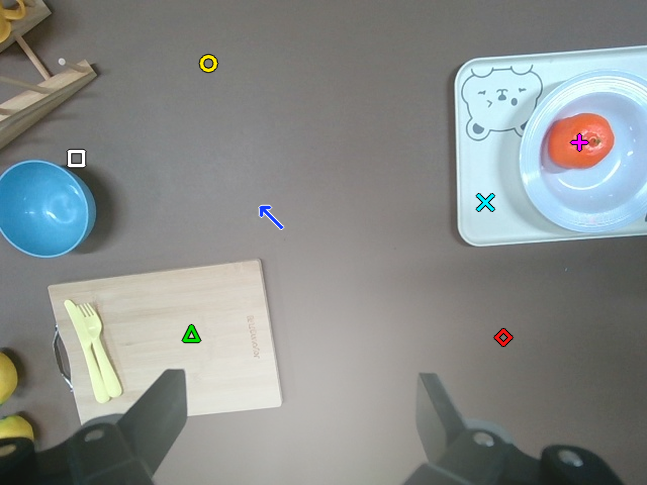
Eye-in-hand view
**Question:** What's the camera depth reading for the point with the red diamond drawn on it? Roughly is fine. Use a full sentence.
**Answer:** The point with the red diamond drawn on it appears at a camera distance of 0.61m.

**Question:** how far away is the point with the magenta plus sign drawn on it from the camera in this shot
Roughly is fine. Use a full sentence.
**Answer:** From the viewpoint of this photo, the point with the magenta plus sign drawn on it is 0.51m away.

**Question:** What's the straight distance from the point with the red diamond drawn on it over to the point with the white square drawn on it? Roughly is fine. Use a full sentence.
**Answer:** The Euclidean distance from the point with the red diamond drawn on it to the point with the white square drawn on it measures 0.71m.

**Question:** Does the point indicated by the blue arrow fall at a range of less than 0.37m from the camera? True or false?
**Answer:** false

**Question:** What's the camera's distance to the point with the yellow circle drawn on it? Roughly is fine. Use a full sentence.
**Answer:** Measured from the camera, the point with the yellow circle drawn on it is 0.55m away.

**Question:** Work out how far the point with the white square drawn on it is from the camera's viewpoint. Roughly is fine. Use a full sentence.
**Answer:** Along the camera's viewing axis, the point with the white square drawn on it is 0.58m out.

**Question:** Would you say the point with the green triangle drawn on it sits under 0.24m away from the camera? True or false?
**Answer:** false

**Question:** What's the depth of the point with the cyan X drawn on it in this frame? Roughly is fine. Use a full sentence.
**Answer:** In this image, the depth of the point with the cyan X drawn on it is roughly 0.58m.

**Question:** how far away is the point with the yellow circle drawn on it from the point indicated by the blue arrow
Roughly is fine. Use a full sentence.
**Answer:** From the point indicated by the blue arrow to the point with the yellow circle drawn on it it is 0.22m.

